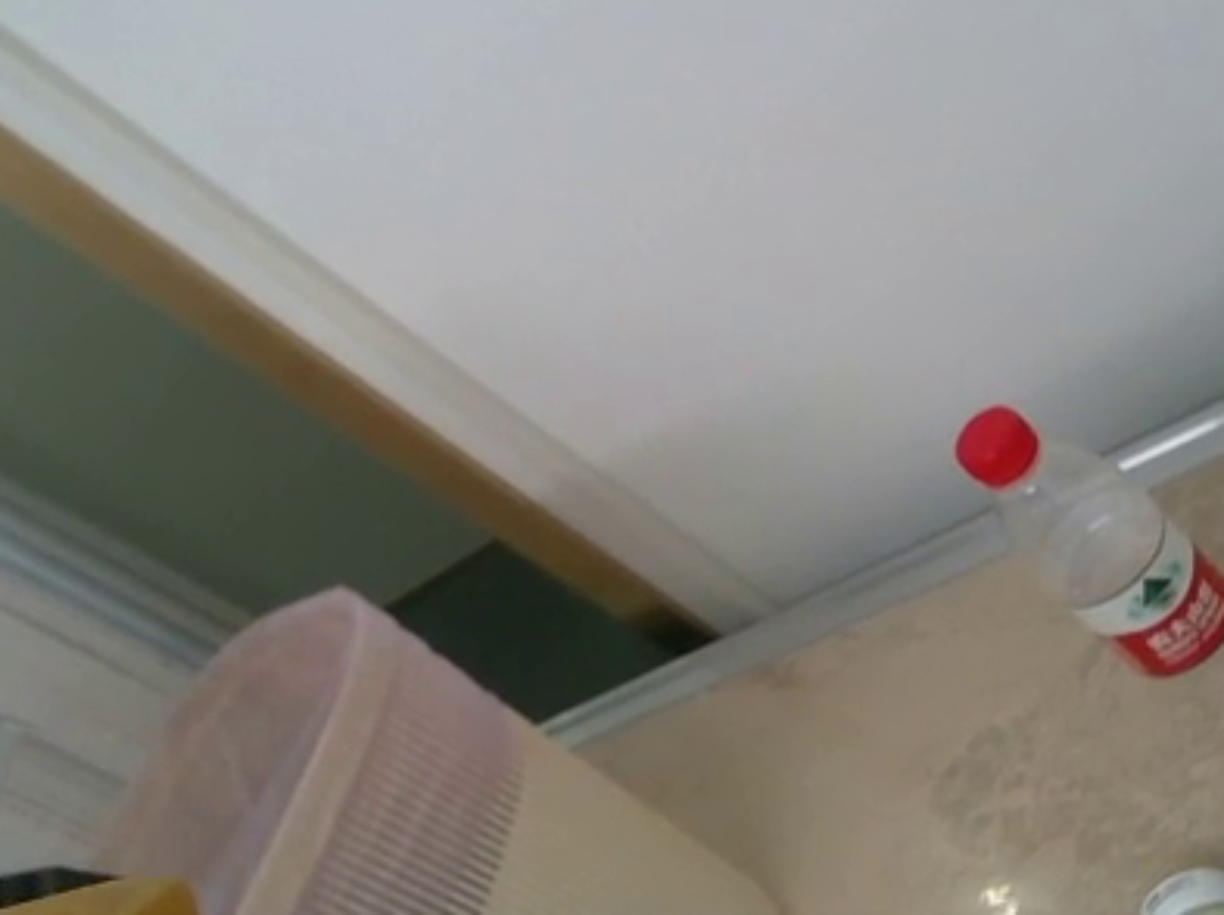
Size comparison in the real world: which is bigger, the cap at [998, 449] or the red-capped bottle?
red-capped bottle

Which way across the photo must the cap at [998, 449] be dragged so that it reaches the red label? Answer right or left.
right

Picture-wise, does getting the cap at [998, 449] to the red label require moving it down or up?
down

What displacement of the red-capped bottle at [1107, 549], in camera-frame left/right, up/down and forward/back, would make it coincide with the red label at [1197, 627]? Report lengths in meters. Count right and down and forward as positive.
0.047, 0.035, 0.019

